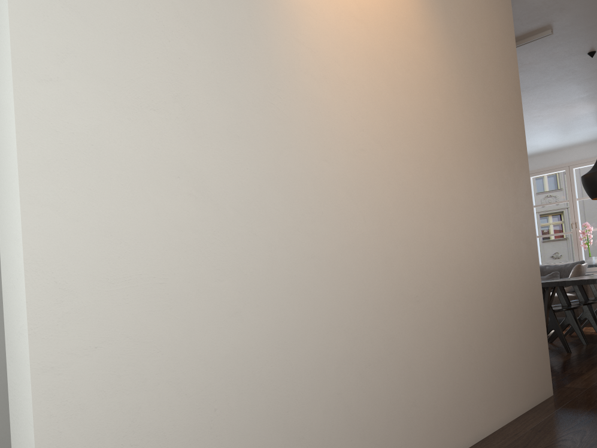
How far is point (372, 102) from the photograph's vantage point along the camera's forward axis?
2173 mm

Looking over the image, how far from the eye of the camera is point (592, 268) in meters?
8.28

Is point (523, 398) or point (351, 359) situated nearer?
point (351, 359)

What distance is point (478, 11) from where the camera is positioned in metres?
3.14

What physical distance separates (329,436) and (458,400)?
36.6 inches

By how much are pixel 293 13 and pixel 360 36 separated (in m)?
0.40

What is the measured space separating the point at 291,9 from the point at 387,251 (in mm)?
949

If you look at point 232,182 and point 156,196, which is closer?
point 156,196

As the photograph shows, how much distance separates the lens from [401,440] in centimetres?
199

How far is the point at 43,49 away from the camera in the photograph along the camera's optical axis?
121 centimetres

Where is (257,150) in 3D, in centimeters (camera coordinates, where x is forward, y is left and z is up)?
(165, 13, 23)

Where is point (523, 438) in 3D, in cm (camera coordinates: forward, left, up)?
(245, -107, -102)

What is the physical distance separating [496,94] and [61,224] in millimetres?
2732

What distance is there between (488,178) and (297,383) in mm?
1844

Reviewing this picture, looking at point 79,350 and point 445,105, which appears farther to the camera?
point 445,105

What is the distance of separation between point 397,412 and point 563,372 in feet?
8.40

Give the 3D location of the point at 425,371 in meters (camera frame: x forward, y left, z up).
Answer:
(2.19, -0.54, -0.62)

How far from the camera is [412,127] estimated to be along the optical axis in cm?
239

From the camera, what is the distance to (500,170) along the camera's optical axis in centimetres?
308

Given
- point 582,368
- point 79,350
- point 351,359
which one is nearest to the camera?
point 79,350

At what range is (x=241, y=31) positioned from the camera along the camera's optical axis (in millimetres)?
1681

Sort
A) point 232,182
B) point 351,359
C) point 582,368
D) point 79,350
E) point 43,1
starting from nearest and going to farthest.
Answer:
point 79,350
point 43,1
point 232,182
point 351,359
point 582,368

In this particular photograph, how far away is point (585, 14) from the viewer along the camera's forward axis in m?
4.36
